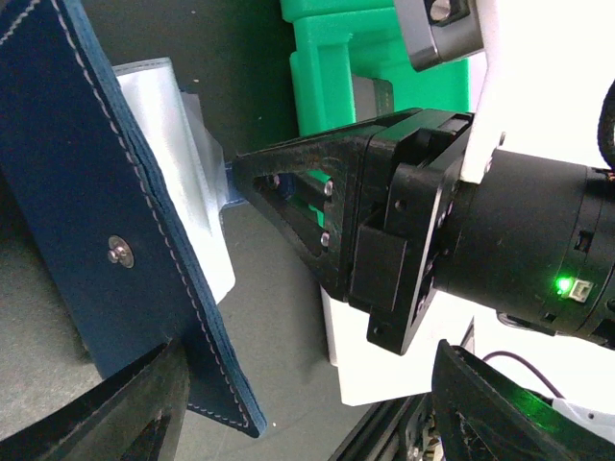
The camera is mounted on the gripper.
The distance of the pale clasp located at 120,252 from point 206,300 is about 25mm.
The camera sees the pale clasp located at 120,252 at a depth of 92mm.
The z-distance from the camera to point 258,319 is 221mm.
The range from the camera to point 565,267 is 108mm.
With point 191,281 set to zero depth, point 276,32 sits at 145mm.
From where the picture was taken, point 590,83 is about 594mm away.
